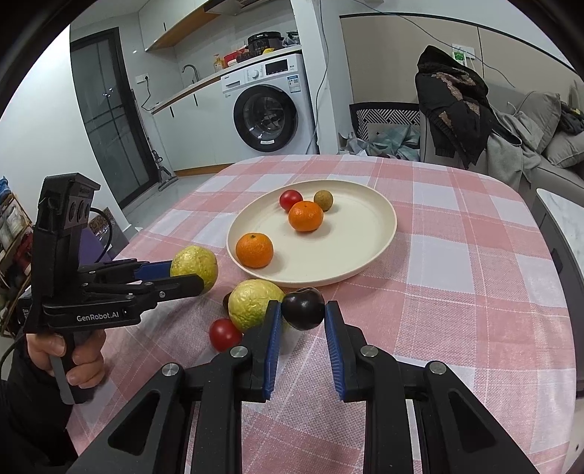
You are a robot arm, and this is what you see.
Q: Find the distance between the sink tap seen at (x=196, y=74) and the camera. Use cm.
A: roughly 185.6 cm
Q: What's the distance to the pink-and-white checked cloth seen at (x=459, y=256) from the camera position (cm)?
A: roughly 19.8 cm
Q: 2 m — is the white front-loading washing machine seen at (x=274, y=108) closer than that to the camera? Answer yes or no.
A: yes
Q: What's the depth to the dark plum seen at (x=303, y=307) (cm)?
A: roughly 11.6 cm
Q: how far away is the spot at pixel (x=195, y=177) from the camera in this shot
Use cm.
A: roughly 215.2 cm
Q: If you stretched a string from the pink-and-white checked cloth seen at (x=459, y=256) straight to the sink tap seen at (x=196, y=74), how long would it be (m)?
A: roughly 2.744 m
